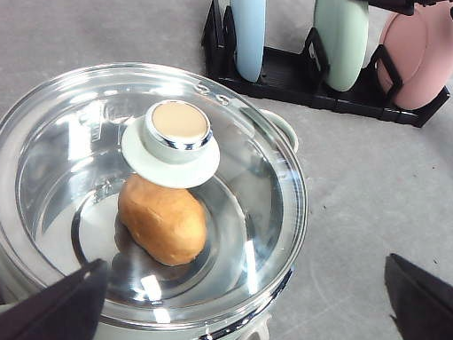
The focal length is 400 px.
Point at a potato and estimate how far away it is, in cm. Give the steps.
Location: (163, 218)
Endpoints: (119, 210), (206, 236)
Size in the image = sqrt((206 - 119)**2 + (236 - 210)**2) = 91 px
Real size ~ 7.9 cm
Distance = focal length * real size / size in the image = 400 * 7.9 / 91 = 34.7 cm
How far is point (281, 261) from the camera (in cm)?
31.5
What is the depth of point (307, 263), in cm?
48.0
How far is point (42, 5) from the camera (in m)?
0.606
